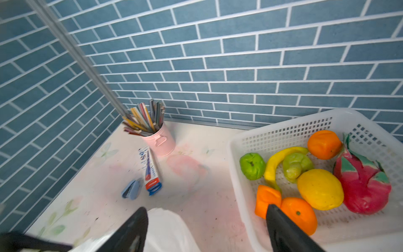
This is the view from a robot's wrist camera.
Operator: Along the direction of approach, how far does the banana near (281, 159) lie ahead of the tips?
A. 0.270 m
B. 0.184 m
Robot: A.
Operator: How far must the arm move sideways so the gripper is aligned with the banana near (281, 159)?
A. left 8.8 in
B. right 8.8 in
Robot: B.
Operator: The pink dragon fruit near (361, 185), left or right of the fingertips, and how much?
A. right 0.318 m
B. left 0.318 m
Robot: A.
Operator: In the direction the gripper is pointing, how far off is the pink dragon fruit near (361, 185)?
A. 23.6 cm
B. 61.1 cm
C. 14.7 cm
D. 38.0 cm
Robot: C.
